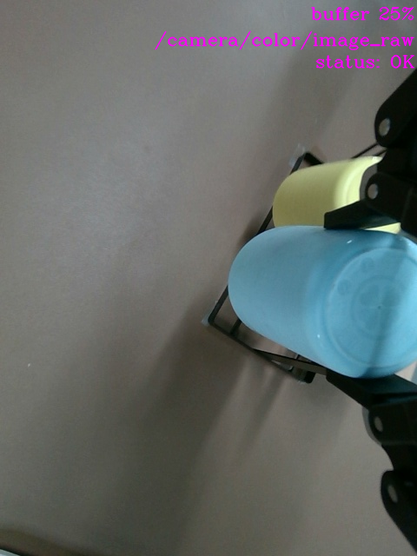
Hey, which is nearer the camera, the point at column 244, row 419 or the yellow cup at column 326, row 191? The yellow cup at column 326, row 191
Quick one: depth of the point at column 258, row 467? 34 centimeters
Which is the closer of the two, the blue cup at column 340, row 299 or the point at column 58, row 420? The blue cup at column 340, row 299
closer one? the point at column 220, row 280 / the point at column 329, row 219 The point at column 329, row 219
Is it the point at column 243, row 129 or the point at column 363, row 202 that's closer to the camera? The point at column 363, row 202
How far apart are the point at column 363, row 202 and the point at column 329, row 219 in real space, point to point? 3 centimeters
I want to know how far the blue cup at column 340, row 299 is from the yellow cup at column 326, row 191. 15 centimeters
